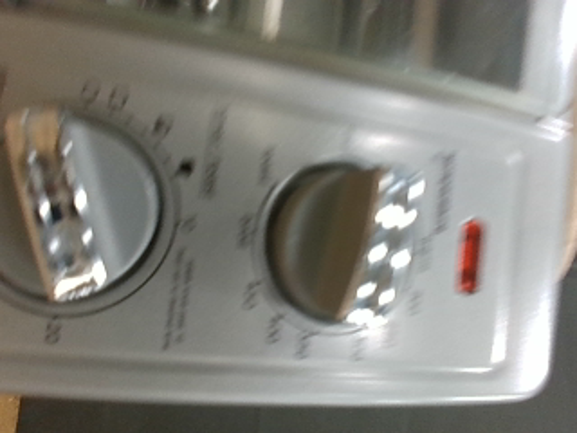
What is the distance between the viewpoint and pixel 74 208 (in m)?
0.10

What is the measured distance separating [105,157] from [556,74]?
0.437 ft

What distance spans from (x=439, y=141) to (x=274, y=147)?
0.04 m

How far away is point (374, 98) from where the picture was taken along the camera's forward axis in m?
0.14

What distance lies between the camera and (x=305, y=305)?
0.415 ft

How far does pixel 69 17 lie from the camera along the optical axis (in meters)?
0.12

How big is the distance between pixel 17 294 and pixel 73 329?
0.01m

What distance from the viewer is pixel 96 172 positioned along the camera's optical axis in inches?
4.35

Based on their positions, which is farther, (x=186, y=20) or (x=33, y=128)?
(x=186, y=20)

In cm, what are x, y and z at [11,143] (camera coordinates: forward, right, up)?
(9.8, -5.0, 1.2)

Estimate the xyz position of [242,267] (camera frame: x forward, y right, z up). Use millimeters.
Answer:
(125, -12, -12)

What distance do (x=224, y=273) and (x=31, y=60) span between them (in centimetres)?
6.1

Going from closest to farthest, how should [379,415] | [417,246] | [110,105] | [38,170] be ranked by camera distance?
[38,170], [110,105], [417,246], [379,415]

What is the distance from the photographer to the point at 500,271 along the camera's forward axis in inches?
5.94

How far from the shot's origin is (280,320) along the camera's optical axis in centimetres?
12.7

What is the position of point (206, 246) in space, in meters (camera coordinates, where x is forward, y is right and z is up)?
(0.123, -0.020, -0.007)

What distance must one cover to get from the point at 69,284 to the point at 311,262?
0.163 ft

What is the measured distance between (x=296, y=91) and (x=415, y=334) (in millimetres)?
67

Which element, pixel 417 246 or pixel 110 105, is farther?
pixel 417 246

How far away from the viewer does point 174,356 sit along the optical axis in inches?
4.76

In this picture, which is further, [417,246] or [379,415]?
[379,415]

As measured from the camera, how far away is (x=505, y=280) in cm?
15.2

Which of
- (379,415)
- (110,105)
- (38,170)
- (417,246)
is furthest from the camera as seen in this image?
(379,415)
